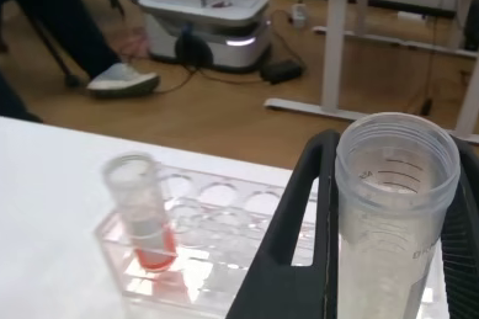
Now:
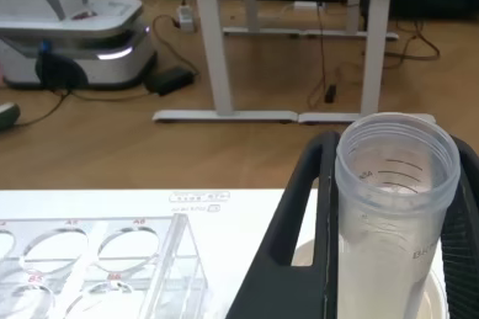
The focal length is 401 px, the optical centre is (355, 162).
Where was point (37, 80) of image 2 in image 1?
[173, 55]
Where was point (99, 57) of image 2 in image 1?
[227, 42]
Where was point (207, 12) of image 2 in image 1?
[334, 16]
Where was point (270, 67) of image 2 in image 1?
[371, 72]
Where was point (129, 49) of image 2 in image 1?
[253, 39]
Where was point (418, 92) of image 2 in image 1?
out of view
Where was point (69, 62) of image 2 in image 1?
[202, 43]
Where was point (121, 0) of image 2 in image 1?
out of view
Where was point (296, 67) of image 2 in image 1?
[395, 75]
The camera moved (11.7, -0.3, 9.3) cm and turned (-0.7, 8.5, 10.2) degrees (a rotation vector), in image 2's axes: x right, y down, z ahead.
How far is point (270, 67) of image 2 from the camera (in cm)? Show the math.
Same point in image 1: (371, 72)
Lens distortion: small
With the camera's turn undone = (371, 72) rotated by (0.7, -8.5, -10.2) degrees = (295, 70)
Parallax in x = 295 - 270 = 25 px
Pixels from centre = 295 - 355 = -60 px
Depth = (focal length * move right - pixels from centre * move ahead) / parallax = (401 * 11.7 - (-60) * 9.3) / 25 = (4691.7 - (-558)) / 25 = 5249.7 / 25 = 210.0 cm
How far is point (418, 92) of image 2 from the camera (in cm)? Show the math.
Same point in image 1: out of view, so can't triangulate
Depth by eye ≈ 195.3 cm
